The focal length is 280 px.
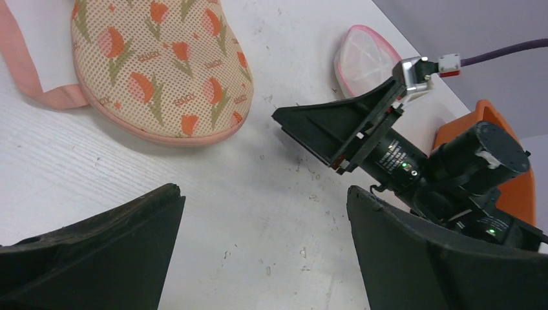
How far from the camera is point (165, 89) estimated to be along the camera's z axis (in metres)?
0.27

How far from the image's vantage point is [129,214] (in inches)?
3.87

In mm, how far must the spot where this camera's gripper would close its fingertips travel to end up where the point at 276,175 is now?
232

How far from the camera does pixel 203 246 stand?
311 millimetres

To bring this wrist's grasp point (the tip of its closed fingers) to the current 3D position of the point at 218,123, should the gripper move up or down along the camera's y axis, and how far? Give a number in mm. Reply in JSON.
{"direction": "up", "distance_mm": 54}

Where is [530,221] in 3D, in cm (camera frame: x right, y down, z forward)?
(56.4, 13.8, 60.3)

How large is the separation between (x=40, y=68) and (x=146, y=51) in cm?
9.1

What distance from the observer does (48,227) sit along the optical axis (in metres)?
0.24

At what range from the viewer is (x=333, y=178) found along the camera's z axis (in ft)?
1.44

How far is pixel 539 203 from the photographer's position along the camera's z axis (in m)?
0.75

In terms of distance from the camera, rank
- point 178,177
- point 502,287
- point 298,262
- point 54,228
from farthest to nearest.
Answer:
point 298,262 → point 178,177 → point 54,228 → point 502,287

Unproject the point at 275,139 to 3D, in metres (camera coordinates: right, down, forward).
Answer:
(0.004, -0.027, 0.392)

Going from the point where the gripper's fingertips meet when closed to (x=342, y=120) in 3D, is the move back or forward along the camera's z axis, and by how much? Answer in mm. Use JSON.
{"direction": "forward", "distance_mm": 125}

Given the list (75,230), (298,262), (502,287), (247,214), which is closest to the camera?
(502,287)

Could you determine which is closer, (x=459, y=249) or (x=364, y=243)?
(x=459, y=249)

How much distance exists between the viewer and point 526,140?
84.7 cm

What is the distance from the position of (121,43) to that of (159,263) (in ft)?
0.74

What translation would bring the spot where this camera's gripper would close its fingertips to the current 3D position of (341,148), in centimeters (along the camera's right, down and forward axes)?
(6.9, -2.6, 11.1)

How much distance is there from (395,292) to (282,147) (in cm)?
31.4

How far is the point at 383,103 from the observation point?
25.5cm

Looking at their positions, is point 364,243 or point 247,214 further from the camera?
point 247,214

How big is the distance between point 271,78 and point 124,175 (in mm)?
238

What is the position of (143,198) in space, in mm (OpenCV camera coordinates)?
(-55, 17, 117)

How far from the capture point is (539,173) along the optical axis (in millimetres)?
784

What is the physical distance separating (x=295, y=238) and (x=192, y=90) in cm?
23.1

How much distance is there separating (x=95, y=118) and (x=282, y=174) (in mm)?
228
